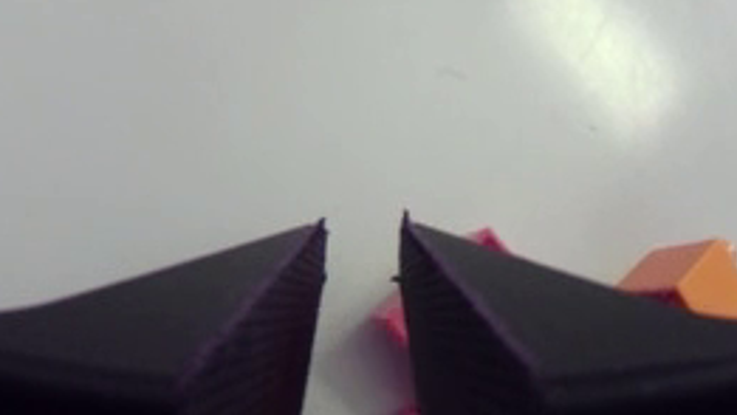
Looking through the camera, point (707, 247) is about 14.4 centimeters away.
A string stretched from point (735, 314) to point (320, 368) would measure 10.4 centimeters.
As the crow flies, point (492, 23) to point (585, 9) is 3.2 centimeters.
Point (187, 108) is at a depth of 15.8 centimeters.
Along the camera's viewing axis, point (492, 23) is 17.5 centimeters out.
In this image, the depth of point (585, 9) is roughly 18.1 centimeters.
